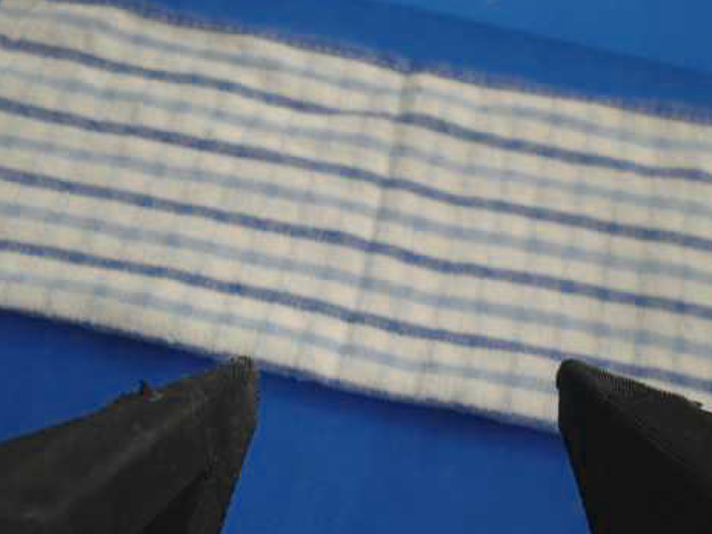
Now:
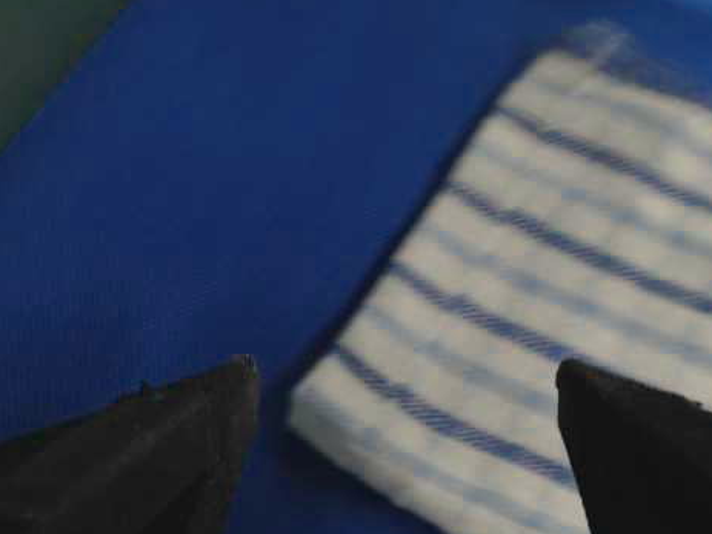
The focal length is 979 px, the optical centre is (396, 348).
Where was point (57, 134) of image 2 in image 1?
out of view
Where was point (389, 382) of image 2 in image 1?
out of view
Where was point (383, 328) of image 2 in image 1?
out of view
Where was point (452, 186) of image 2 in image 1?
out of view
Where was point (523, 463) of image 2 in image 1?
[12, 249]
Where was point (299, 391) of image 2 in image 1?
out of view
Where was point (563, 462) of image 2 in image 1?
[39, 243]
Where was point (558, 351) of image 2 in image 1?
[31, 178]
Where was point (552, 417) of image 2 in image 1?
[30, 218]
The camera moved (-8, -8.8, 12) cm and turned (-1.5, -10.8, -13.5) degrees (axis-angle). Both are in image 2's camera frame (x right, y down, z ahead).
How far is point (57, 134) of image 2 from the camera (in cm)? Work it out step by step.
Match in image 1: out of view, so can't triangulate
Depth ≈ 25.3 cm
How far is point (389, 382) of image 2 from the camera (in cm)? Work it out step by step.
Match in image 1: out of view, so can't triangulate
Depth ≈ 22.4 cm
